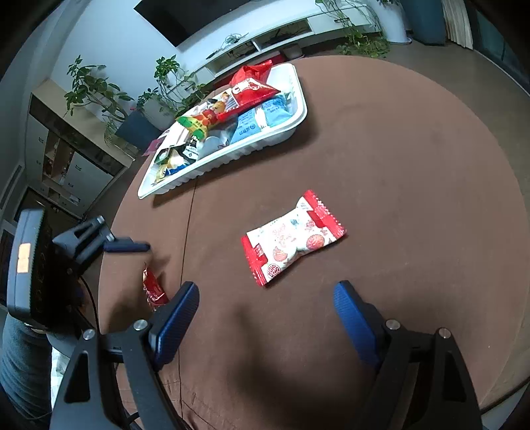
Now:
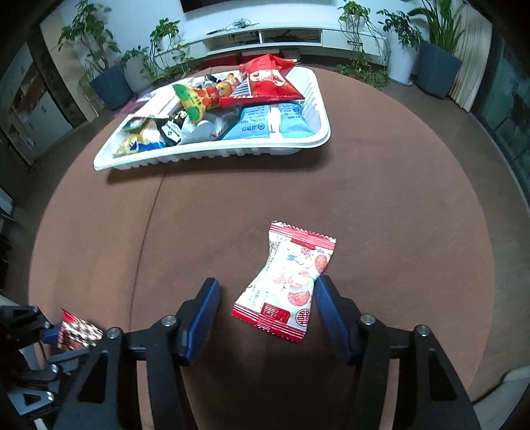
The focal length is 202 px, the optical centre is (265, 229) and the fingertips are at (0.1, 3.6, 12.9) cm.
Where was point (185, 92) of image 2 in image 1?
[187, 121]
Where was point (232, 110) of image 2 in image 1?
[233, 121]
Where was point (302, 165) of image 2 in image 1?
[297, 145]
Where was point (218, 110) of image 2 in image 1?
[221, 125]
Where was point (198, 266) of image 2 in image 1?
[227, 246]
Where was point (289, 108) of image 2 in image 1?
[269, 104]
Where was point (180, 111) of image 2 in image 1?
[193, 135]
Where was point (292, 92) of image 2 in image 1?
[269, 90]
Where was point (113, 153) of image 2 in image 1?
[152, 183]
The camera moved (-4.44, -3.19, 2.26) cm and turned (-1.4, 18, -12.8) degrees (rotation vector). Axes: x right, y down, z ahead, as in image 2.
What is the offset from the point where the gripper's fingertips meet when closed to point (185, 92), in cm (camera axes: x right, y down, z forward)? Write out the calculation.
Match in image 1: (187, 121)
Lens distortion: too large to triangulate
Depth by eye ≈ 13.5 cm
Right of the camera ≈ -7.0 cm
Down from the camera ≈ -11.9 cm
From the fingertips = (right, down, depth) - fingertips = (-7.0, -11.9, 13.5) - (0.1, 3.6, 12.9) = (-7.1, -15.5, 0.6) cm
If I closed now, would that point be between the fingertips? no
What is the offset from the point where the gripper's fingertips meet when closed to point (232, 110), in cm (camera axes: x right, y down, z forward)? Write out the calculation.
Match in image 1: (233, 121)
Lens distortion: large, but it mostly cancels out here
Corrected for the turn = (233, 121) rotated by (1.4, -18, 12.8) degrees = (191, 92)
Shift in x = 191 - 232 = -41 px
Pixels from centre = 191 - 265 = -74 px
Depth = (focal length * move right - pixels from centre * move ahead) / shift = (202 * (-4.44) - (-74) * 2.26) / (-41) = (-896.88 - (-167.24)) / (-41) = -729.64 / (-41) = 17.8 cm
Right of the camera ≈ -3.4 cm
Down from the camera ≈ -12.1 cm
From the fingertips = (right, down, depth) - fingertips = (-3.4, -12.1, 17.8) - (0.1, 3.6, 12.9) = (-3.5, -15.7, 4.9) cm
If I closed now, would that point be between the fingertips? no
